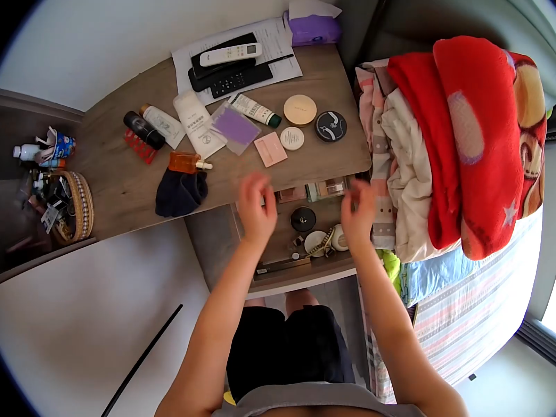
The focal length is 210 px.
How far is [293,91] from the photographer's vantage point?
442mm

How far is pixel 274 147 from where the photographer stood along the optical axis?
445 millimetres

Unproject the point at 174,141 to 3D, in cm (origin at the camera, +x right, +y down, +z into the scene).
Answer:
(-25.1, -16.1, 45.6)

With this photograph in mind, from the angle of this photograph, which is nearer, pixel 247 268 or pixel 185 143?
pixel 247 268

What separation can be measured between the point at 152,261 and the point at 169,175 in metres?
0.514

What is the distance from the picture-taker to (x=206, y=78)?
42.4 cm

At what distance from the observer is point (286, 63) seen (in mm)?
427

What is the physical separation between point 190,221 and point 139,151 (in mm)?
894

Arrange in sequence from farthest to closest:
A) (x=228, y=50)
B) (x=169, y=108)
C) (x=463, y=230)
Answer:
(x=169, y=108) > (x=228, y=50) > (x=463, y=230)

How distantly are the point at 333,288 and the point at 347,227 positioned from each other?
1.062 meters

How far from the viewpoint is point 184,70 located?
16.67 inches

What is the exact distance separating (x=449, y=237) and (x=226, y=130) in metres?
0.535

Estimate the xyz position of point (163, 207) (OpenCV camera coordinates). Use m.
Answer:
(-0.272, -0.003, 0.453)

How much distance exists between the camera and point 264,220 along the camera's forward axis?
38.8cm

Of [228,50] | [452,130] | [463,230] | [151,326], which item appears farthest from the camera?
[151,326]

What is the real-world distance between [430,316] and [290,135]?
1.079 m

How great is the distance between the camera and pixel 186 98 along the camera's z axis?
0.417m

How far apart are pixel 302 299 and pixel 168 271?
1.934 ft

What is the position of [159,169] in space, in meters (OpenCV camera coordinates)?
(-0.295, -0.095, 0.463)

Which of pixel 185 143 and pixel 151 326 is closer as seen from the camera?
pixel 185 143

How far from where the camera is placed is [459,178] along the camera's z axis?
28.6 centimetres

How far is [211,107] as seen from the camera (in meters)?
0.442

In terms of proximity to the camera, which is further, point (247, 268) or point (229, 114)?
point (229, 114)
